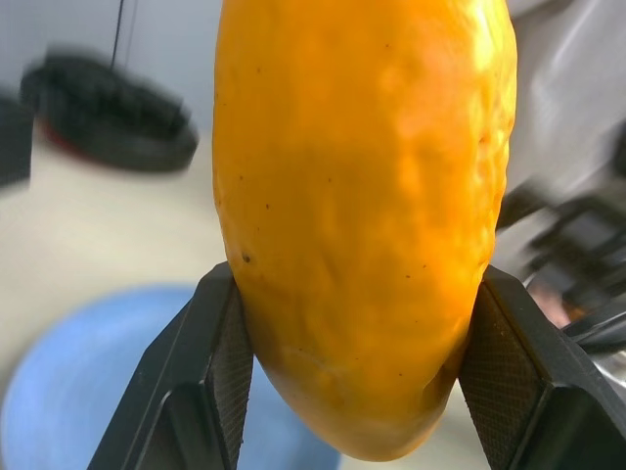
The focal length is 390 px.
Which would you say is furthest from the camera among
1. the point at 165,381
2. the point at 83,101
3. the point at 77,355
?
the point at 83,101

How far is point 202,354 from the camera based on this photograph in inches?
2.42

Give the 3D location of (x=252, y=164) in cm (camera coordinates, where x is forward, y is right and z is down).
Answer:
(6.1, -0.9, -1.1)

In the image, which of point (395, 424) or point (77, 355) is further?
point (77, 355)

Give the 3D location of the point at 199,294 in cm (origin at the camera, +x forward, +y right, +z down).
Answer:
(7.5, -2.2, 1.1)

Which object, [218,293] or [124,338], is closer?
[218,293]

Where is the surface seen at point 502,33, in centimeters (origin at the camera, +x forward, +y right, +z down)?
(5.8, 2.9, -3.1)

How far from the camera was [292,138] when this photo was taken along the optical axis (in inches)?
2.26

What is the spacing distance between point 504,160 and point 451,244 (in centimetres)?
1.9

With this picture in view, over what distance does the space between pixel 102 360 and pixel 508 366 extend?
0.820 feet

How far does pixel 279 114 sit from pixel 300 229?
18 millimetres

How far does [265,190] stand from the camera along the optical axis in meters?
0.061

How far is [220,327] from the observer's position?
0.214ft

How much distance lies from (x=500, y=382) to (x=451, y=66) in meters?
0.052

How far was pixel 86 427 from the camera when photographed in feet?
0.681

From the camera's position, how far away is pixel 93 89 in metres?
0.474

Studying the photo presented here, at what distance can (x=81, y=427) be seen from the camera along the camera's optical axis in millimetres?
207

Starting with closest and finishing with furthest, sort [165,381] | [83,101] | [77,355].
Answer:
[165,381] < [77,355] < [83,101]

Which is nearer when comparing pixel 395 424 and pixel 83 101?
pixel 395 424

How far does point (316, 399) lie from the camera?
0.074m

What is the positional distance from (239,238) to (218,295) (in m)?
0.013

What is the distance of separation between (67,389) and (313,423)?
0.663 feet

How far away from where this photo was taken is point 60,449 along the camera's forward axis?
0.193 m
